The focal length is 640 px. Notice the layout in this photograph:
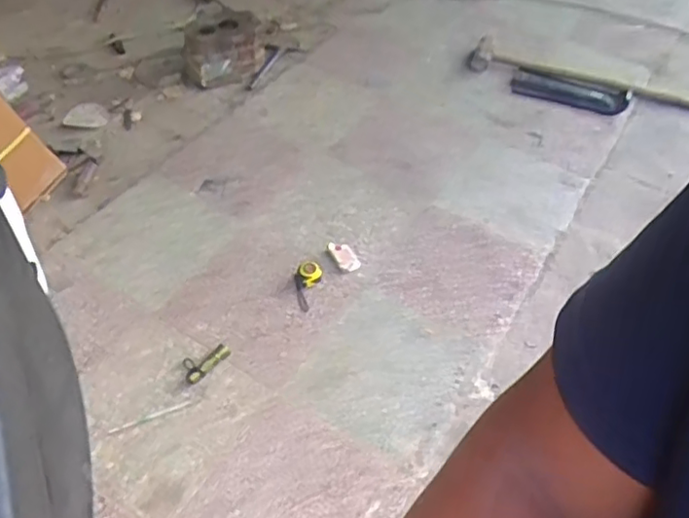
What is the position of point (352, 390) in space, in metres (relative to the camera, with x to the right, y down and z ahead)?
(0.020, 0.317, 1.527)

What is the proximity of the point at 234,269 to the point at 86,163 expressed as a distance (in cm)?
70.1

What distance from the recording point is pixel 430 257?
1.78 metres

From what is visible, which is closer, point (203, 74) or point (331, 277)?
point (331, 277)

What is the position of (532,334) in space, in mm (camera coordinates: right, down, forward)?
(478, 192, 1613)

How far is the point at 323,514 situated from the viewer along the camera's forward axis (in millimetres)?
1328

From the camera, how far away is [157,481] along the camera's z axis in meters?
1.37

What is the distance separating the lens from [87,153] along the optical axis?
209.9 cm

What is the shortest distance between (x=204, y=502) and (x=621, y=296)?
1.22 m

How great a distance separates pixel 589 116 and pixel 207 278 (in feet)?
4.48

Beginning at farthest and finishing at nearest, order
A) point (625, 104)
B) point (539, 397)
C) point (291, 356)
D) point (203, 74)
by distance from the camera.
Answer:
point (203, 74) → point (625, 104) → point (291, 356) → point (539, 397)

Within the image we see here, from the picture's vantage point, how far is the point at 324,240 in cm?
181.9

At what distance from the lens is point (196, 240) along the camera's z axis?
1.81 metres

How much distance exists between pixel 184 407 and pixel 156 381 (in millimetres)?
100

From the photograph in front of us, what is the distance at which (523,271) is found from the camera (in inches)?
68.64

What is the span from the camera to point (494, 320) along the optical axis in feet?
5.44

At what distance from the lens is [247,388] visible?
151.7cm

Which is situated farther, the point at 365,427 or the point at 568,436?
the point at 365,427

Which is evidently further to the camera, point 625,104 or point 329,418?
point 625,104

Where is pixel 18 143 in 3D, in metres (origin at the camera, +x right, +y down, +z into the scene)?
(-0.908, -0.322, 1.771)

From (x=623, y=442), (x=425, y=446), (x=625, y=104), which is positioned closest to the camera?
(x=623, y=442)

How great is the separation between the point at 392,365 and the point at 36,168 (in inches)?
46.48

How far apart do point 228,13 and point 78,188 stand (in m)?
0.88
